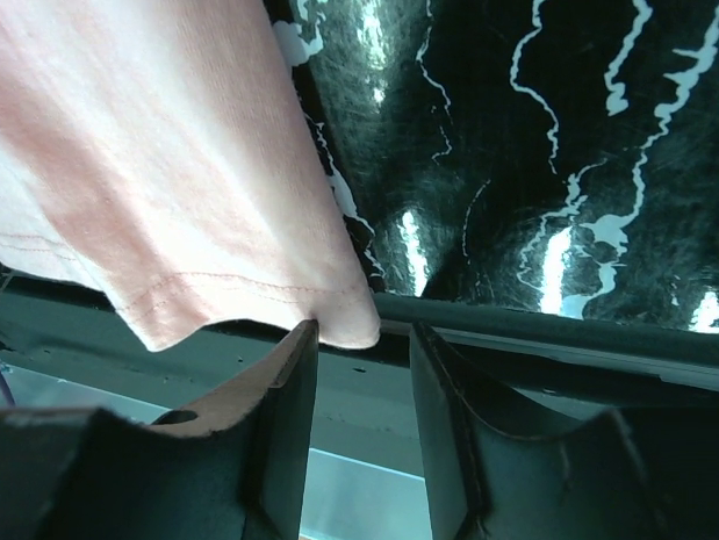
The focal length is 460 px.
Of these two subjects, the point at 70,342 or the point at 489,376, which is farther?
the point at 70,342

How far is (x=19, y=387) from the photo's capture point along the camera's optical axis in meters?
0.449

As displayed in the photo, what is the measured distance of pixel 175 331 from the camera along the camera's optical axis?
0.577ft

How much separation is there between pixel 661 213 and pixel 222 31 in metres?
0.097

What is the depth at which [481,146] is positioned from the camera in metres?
0.097

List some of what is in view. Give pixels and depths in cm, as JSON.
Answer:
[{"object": "pink shirt", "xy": [167, 198], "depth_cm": 13.7}]

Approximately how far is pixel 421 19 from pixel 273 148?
4.4 cm

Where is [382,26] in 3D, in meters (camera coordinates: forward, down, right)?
(0.085, -0.046, 0.004)

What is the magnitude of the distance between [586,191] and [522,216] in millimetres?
15

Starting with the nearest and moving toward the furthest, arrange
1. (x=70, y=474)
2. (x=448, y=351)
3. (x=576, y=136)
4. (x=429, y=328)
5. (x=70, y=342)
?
(x=70, y=474)
(x=576, y=136)
(x=448, y=351)
(x=429, y=328)
(x=70, y=342)

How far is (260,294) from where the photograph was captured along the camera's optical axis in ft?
0.505

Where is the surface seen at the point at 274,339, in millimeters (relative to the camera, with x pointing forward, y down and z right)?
(201, 31, -37)

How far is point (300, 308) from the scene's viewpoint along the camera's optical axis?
0.150 meters

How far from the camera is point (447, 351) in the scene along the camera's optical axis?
113 millimetres

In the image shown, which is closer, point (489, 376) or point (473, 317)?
point (489, 376)

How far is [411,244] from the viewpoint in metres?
0.126

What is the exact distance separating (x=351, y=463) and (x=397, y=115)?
24.3 cm

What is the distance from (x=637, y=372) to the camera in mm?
148
